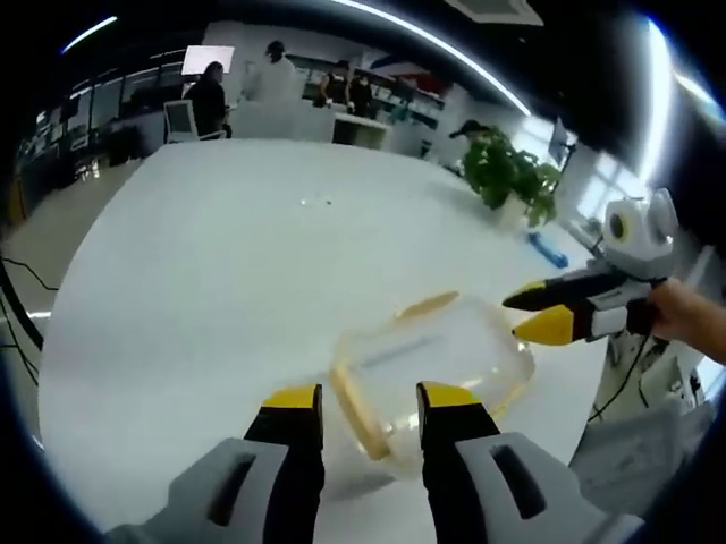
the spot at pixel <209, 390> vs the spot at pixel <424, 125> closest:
The spot at pixel <209, 390>
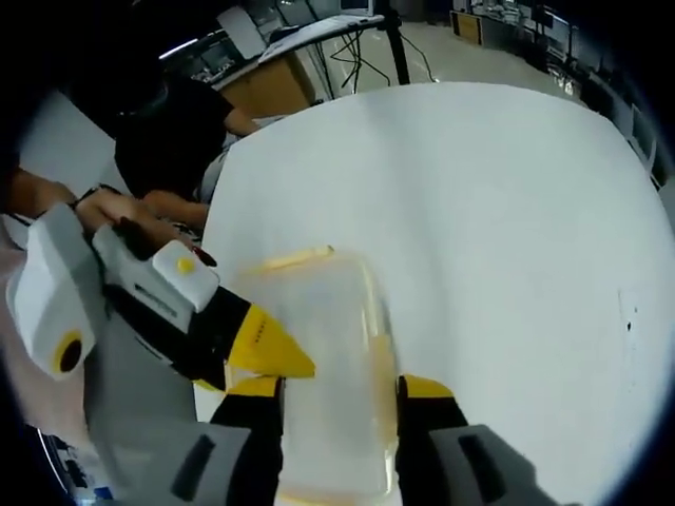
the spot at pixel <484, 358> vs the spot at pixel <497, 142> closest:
The spot at pixel <484, 358>
